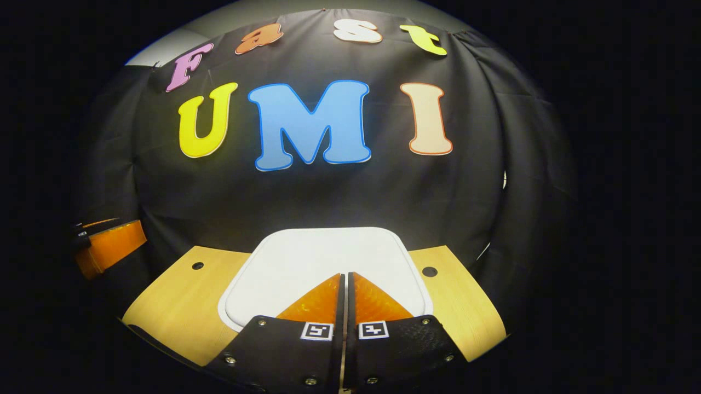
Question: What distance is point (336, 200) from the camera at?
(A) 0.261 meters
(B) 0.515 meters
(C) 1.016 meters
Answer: (B)

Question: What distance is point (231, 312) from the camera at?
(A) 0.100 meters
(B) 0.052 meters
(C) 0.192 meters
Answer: (A)

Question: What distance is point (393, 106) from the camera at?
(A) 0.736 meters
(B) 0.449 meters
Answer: (B)

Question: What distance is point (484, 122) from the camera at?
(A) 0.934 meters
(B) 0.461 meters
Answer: (B)

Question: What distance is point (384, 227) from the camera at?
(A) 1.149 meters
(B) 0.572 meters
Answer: (B)

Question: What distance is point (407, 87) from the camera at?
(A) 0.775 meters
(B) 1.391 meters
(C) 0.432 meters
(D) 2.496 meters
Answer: (C)

